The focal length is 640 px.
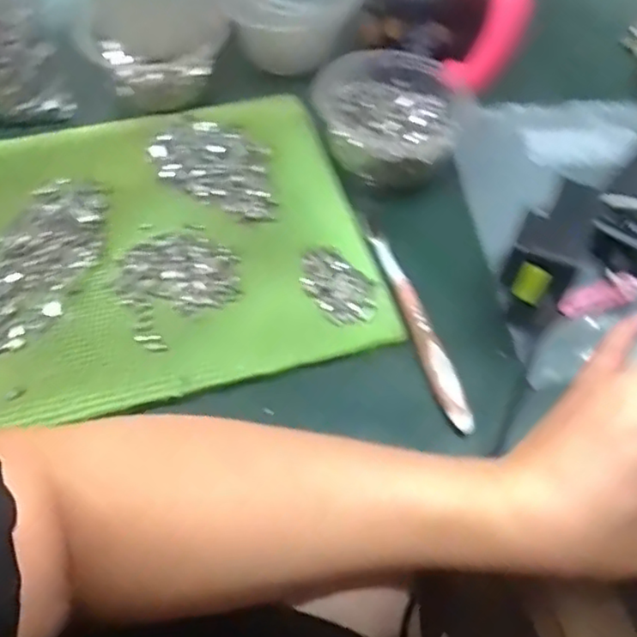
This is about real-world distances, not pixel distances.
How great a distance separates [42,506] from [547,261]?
0.988 feet

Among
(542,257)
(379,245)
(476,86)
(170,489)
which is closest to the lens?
(170,489)

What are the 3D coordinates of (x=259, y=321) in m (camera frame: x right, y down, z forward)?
(-0.038, 0.002, 0.412)

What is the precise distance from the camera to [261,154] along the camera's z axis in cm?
50.6

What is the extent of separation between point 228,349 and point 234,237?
3.79 inches

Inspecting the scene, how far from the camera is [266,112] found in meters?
0.539

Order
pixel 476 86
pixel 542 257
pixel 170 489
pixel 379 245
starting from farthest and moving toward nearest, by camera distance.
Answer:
pixel 476 86 → pixel 379 245 → pixel 542 257 → pixel 170 489

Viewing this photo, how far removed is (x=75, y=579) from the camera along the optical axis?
24.4 cm

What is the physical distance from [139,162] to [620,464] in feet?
1.317

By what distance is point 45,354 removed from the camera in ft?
1.289

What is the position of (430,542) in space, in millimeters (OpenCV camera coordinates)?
(47, 94, 268)

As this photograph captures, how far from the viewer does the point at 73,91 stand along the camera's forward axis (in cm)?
53.5

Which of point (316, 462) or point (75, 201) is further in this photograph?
point (75, 201)

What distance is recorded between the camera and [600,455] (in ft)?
0.835

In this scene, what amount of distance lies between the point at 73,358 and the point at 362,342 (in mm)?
180

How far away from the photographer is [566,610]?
0.348m

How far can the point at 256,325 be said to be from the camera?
0.410 meters

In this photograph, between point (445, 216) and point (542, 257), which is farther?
point (445, 216)

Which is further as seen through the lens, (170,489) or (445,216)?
(445,216)

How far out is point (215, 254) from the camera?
44.3cm

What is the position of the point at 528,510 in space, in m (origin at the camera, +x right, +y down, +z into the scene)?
(0.087, 0.079, 0.262)

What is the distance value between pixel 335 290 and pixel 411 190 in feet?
0.418
